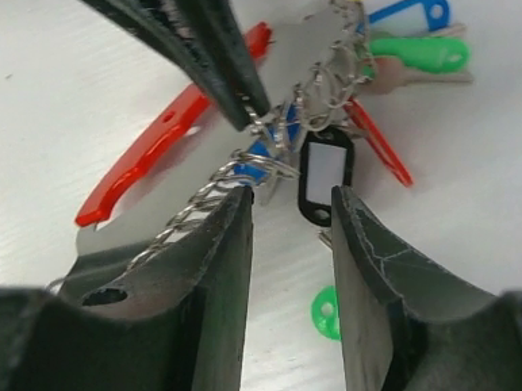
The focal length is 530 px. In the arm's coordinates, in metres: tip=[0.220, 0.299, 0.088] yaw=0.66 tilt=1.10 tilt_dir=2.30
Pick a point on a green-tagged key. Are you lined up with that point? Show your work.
Green-tagged key: at (423, 53)
Spot straight below the gripper: (316, 211)
Gap right in the image ~ 0.047 m
Gap up in the image ~ 0.067 m
Image right, in the arm's axes = (cos(yaw), sin(yaw)) = (cos(0.66), sin(0.66)) = (0.790, 0.613)
Image up, in the arm's axes = (-sin(yaw), cos(yaw)) = (-0.613, 0.790)
Move = gap right * image right + gap up * image up = 0.047 * (0.790, 0.613) + 0.067 * (-0.613, 0.790) = (-0.004, 0.082) m
Goal = tip + move = (0.220, 0.299) + (-0.004, 0.082) = (0.216, 0.381) m
Distance to move = sqrt((-0.004)**2 + 0.082**2) = 0.082 m
Lined up (within 0.02 m)? 0.082 >= 0.02, so no
